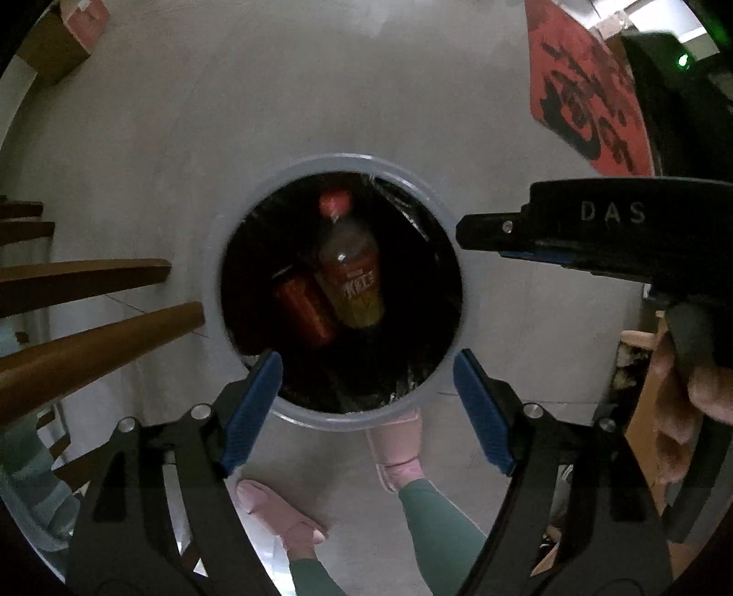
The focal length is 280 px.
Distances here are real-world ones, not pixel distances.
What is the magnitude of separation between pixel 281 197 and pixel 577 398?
0.739m

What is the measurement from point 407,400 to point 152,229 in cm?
52.7

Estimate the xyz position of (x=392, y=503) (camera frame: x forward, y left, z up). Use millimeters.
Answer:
(504, -55, -491)

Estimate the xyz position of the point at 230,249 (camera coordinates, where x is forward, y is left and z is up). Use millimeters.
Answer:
(217, 116, 32)

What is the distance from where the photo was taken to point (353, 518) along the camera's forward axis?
0.495 metres

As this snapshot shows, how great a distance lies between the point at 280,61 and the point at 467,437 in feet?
2.969

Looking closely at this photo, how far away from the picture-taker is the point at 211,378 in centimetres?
44.3

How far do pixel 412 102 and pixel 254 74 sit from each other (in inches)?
13.46

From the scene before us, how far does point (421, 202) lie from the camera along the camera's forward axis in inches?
9.31

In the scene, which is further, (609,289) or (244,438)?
(609,289)

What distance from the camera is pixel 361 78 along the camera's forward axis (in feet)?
1.490

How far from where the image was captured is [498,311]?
0.477m

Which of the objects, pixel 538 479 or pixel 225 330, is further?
pixel 225 330

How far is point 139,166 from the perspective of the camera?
0.405m

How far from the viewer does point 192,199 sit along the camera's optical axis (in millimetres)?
431

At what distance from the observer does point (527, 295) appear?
1.586 ft

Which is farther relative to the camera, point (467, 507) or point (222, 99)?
point (467, 507)
